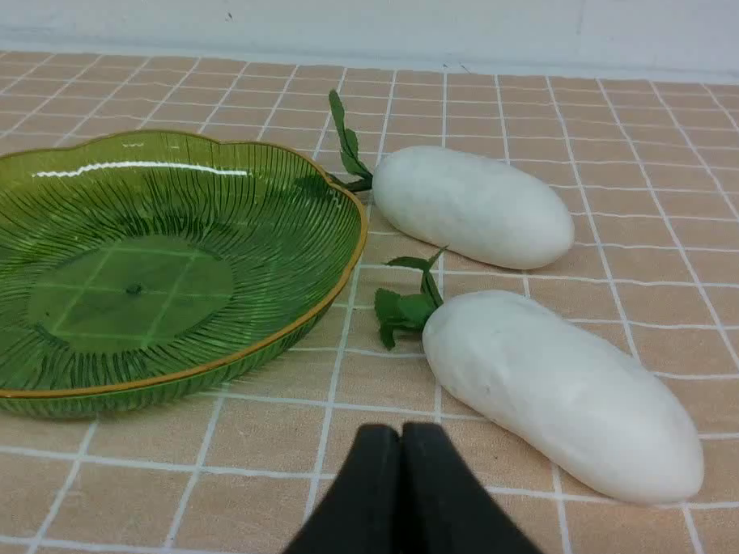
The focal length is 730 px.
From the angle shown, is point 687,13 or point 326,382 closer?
point 326,382

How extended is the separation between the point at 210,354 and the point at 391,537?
0.280m

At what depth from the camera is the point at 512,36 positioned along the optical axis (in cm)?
72.2

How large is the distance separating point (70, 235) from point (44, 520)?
8.14 inches

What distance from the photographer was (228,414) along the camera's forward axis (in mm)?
322

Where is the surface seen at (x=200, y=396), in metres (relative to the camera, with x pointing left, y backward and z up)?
(0.076, -0.330, -0.054)

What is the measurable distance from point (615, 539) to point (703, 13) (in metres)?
0.585

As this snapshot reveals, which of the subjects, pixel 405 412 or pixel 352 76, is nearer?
pixel 405 412

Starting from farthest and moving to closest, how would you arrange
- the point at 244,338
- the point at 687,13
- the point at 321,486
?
1. the point at 687,13
2. the point at 244,338
3. the point at 321,486

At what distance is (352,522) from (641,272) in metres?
0.377

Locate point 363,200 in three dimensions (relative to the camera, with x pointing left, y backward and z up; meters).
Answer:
(0.004, -0.493, 0.052)

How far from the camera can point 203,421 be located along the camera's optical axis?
318mm

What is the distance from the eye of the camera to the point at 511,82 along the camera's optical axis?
696 millimetres

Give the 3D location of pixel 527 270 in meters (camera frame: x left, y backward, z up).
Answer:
(-0.092, -0.426, 0.004)

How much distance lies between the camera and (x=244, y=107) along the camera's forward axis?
2.068 ft

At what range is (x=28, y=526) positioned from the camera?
272 millimetres

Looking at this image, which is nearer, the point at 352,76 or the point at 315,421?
the point at 315,421

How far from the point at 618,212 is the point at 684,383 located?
17.0cm

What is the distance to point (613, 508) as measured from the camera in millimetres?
283

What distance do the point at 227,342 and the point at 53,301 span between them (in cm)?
10.3

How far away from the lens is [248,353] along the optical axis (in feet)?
0.999

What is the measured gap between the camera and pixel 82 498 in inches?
11.14

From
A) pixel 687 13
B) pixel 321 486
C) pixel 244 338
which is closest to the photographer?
pixel 321 486
